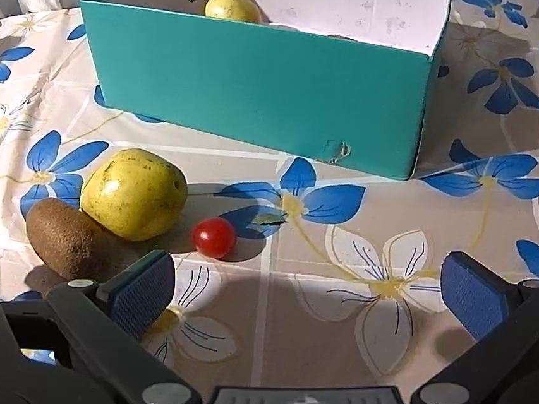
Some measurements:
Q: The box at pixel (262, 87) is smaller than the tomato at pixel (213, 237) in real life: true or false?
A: false
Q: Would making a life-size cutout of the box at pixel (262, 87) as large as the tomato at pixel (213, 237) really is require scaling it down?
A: yes
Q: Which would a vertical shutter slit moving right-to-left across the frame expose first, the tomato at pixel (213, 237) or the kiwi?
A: the tomato
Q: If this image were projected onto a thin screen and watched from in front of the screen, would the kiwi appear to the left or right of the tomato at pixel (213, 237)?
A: left
